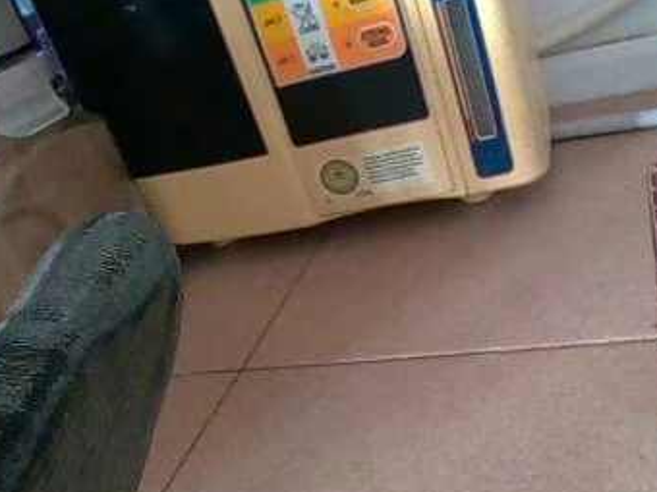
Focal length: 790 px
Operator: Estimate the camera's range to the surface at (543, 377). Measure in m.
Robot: approximately 0.295 meters
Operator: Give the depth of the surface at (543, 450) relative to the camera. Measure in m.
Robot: approximately 0.263 meters
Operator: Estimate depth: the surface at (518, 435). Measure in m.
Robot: approximately 0.273 meters
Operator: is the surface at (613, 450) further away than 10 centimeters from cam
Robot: yes
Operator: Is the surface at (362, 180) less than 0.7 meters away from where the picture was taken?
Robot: yes
